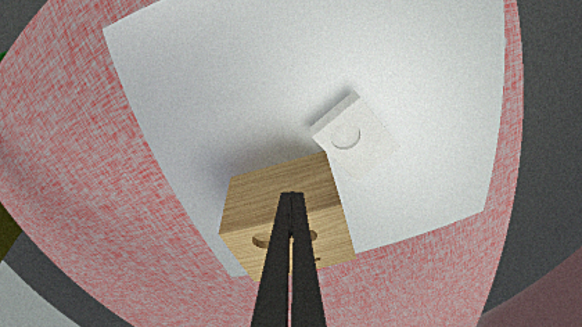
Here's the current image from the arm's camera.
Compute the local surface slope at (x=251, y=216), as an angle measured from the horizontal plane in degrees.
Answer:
90
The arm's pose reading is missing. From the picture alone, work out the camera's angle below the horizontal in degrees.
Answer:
57
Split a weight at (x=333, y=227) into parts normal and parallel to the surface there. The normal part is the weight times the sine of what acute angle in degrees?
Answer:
90
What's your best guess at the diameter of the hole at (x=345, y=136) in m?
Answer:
0.03
